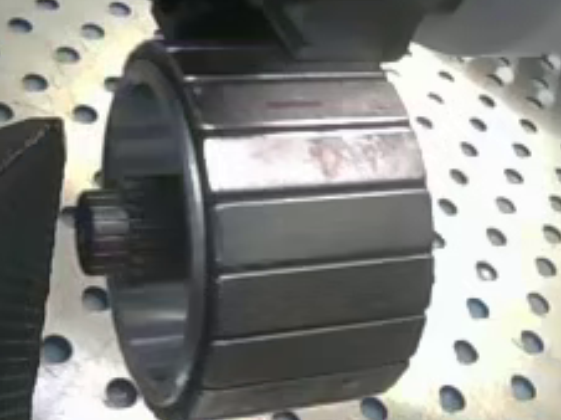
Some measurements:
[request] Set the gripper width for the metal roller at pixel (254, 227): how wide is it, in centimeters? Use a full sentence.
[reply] The breadth of the metal roller at pixel (254, 227) is about 3.7 centimeters.
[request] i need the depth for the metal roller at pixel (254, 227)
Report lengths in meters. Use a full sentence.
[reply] Seen from the camera, the metal roller at pixel (254, 227) lies at a depth of 0.086 meters.
